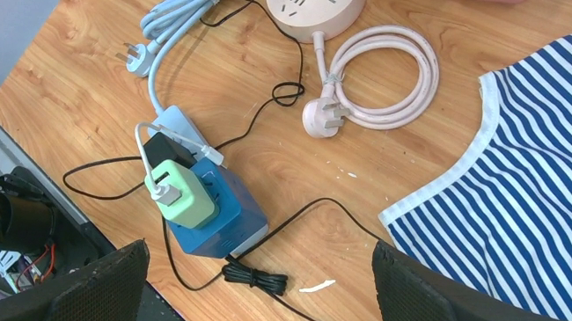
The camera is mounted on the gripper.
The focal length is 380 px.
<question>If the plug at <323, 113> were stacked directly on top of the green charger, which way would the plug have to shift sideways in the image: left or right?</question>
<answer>Left.</answer>
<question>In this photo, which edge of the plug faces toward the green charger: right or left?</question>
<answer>Left.</answer>
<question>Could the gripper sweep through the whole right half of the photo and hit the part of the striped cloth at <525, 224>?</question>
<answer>Yes.</answer>
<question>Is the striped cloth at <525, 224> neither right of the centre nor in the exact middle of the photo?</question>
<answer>No.</answer>
